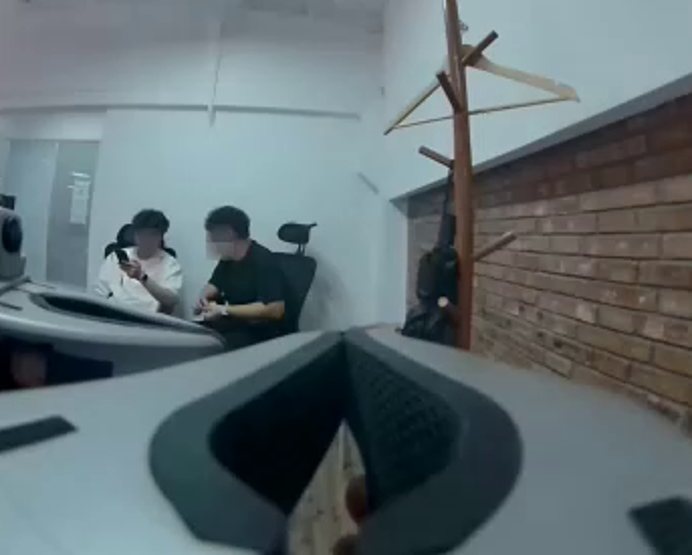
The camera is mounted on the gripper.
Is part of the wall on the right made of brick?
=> Yes, the lower part of the right wall is brick.
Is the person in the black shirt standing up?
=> No, they're sitting.
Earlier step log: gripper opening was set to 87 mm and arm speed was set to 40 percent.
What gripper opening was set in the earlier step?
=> 87 mm
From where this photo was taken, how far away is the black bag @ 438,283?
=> 54 centimeters
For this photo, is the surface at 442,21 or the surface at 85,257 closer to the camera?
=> The surface at 442,21
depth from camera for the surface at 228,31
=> 196 centimeters
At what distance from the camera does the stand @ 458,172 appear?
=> 52 centimeters
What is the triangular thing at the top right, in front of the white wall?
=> It is a clothes hanger.
